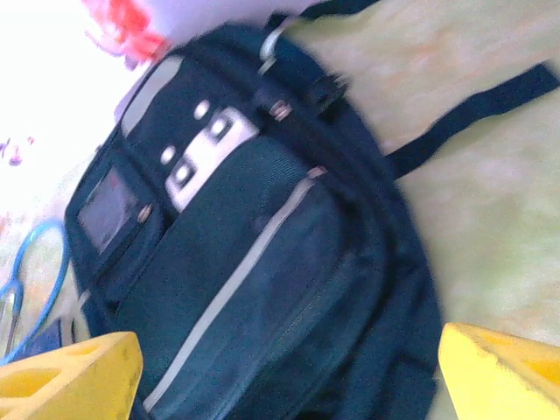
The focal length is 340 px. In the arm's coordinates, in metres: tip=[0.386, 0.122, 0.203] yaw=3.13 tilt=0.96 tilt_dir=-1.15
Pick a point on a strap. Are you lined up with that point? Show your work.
Strap: pixel (472, 108)
Spot straight below the gripper: (414, 348)
Error right in the picture: about 0.068 m
Error up in the picture: about 0.173 m
Picture right, in the arm's axes = (cos(yaw), sin(yaw)) = (cos(3.13), sin(3.13)) = (-1.000, 0.012)
Picture up, in the arm's axes = (-sin(yaw), cos(yaw)) = (-0.012, -1.000)
Move = error right * picture right + error up * picture up = 0.068 * (-1.000, 0.012) + 0.173 * (-0.012, -1.000) = (-0.070, -0.172) m
Goal = tip + move = (0.386, 0.122) + (-0.070, -0.172) = (0.316, -0.050) m
Distance to move = sqrt((-0.070)^2 + (-0.172)^2) = 0.186 m
Lined up (within 0.02 m)? 0.186 >= 0.02, so no
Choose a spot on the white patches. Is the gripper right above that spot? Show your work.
White patches: pixel (211, 144)
Spot straight below the gripper: (414, 348)
Error right in the picture: about -0.152 m
Error up in the picture: about 0.186 m
Picture right, in the arm's axes = (cos(yaw), sin(yaw)) = (cos(3.13), sin(3.13)) = (-1.000, 0.012)
Picture up, in the arm's axes = (-sin(yaw), cos(yaw)) = (-0.012, -1.000)
Move = error right * picture right + error up * picture up = -0.152 * (-1.000, 0.012) + 0.186 * (-0.012, -1.000) = (0.150, -0.188) m
Goal = tip + move = (0.386, 0.122) + (0.150, -0.188) = (0.536, -0.066) m
Distance to move = sqrt(0.150^2 + (-0.188)^2) = 0.241 m
Lined up (within 0.02 m)? 0.241 >= 0.02, so no
